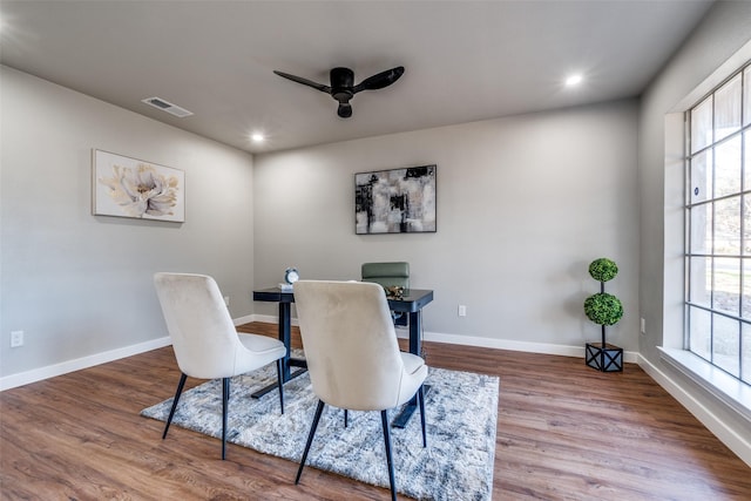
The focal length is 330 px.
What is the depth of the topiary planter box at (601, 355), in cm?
283.4
